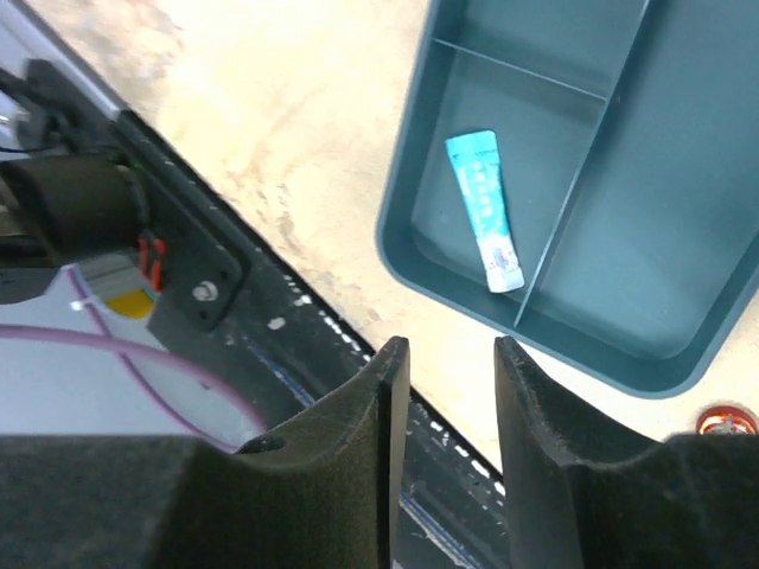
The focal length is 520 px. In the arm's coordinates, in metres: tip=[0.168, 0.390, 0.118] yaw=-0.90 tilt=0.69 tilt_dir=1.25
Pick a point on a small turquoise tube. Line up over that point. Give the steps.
Small turquoise tube: at (473, 151)
Where the gripper would land: (537, 264)
Error right in the picture ≈ -0.035 m
Error up in the picture ≈ 0.047 m
Picture right, in the arm's axes = (cos(yaw), sin(yaw)) = (cos(-0.90), sin(-0.90)) = (0.622, -0.783)
Picture up, in the arm's axes = (-sin(yaw), cos(yaw)) = (0.783, 0.622)
Move = error right × picture right + error up × picture up = -0.035 × (0.622, -0.783) + 0.047 × (0.783, 0.622) = (0.015, 0.057) m
New position = tip + move = (0.168, 0.390) + (0.015, 0.057) = (0.183, 0.447) m
Distance to move = √(0.015² + 0.057²) = 0.059 m
Already lined up (within 0.02 m)? 0.059 ≥ 0.02, so no
